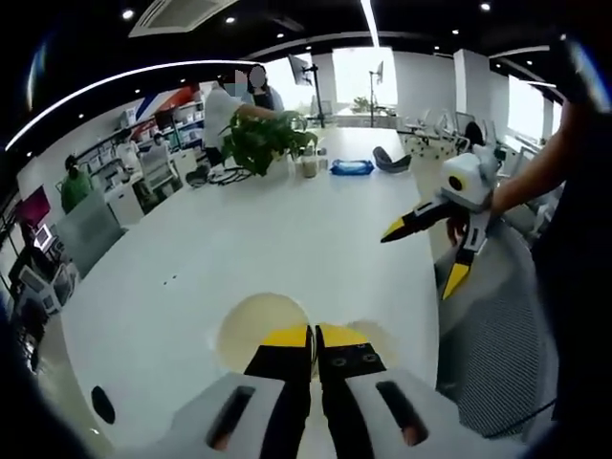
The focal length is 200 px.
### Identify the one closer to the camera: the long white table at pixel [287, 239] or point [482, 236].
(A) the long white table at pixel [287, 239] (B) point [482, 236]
B

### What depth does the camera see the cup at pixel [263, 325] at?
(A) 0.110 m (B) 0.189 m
A

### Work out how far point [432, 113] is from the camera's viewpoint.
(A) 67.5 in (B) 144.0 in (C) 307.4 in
B

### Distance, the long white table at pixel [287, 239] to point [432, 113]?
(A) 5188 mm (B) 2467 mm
A

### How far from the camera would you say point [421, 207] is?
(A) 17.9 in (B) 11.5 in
B

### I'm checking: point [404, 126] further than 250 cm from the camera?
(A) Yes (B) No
A

